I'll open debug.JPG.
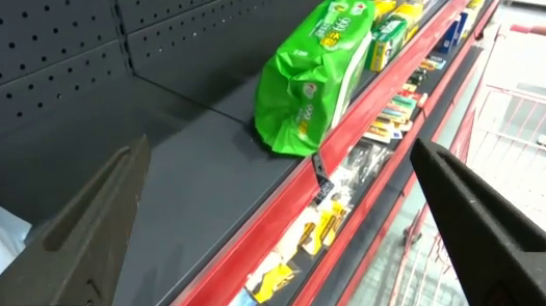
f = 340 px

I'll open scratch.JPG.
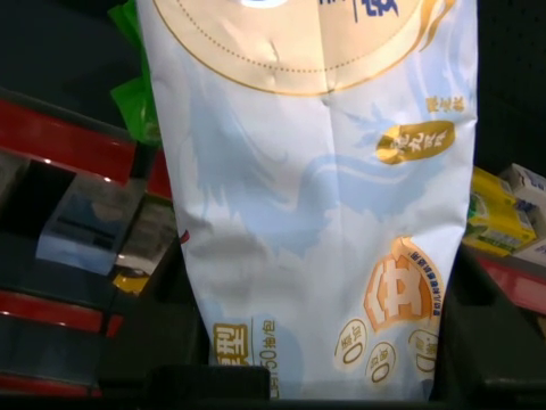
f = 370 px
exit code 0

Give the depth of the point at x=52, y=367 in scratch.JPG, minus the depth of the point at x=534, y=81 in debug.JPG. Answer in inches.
-57.4 in.
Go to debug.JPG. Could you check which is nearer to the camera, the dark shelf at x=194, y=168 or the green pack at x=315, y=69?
The green pack.
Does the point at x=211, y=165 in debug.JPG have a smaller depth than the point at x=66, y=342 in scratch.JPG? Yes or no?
Yes.
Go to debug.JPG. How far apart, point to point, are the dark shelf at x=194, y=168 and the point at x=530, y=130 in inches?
84.7 in.
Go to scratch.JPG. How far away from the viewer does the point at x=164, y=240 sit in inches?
27.0 in.
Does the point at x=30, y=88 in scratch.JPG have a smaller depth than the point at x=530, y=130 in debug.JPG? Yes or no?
Yes.
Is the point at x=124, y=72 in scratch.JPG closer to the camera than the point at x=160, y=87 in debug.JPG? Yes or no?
Yes.
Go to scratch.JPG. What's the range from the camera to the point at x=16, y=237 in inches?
24.4 in.
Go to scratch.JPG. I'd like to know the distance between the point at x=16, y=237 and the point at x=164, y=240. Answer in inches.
9.2 in.
